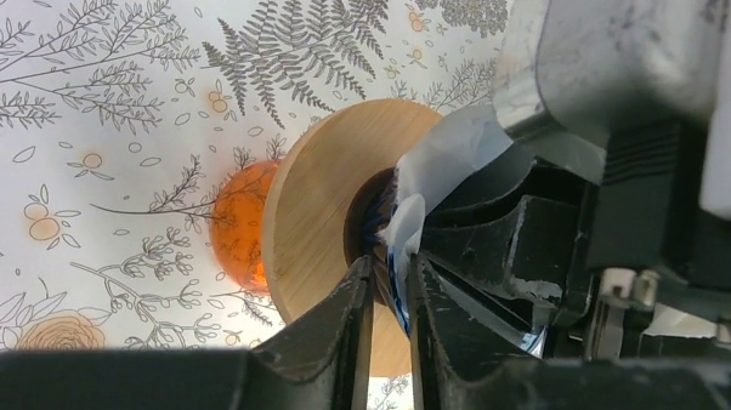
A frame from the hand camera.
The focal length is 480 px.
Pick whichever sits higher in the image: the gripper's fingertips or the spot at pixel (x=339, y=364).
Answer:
the gripper's fingertips
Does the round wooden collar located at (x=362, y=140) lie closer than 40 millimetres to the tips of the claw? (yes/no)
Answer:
no
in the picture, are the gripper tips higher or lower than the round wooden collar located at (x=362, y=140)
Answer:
lower
